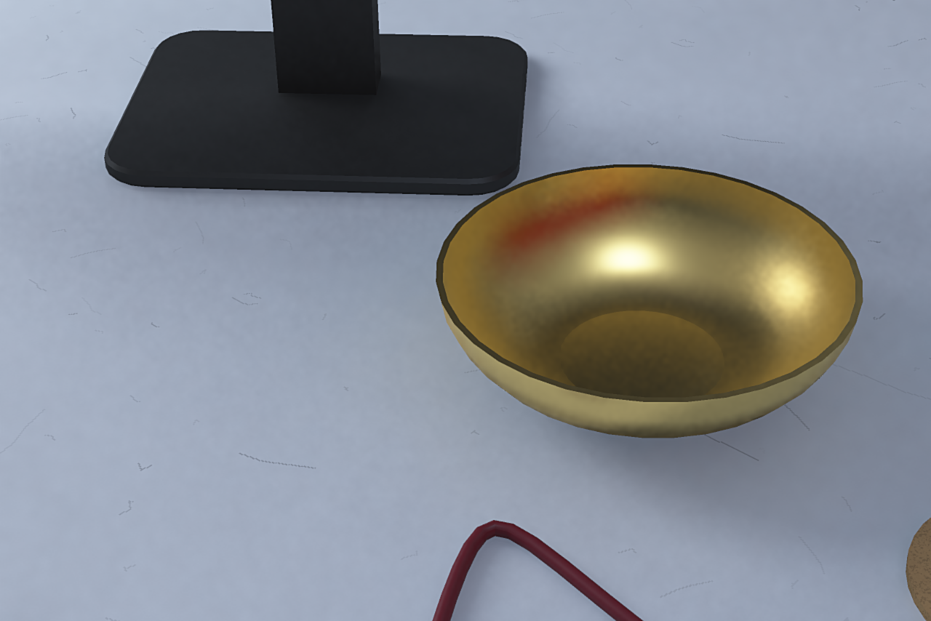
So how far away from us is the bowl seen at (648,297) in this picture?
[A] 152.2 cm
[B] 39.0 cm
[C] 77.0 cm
C

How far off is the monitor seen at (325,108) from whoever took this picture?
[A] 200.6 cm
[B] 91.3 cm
B

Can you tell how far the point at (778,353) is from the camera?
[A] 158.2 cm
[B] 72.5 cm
B

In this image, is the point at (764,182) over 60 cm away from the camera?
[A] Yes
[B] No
A

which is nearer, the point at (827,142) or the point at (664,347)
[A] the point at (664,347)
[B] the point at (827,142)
A

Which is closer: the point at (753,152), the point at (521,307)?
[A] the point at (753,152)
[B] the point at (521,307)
B

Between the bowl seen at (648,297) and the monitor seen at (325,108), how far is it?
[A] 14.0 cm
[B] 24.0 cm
B

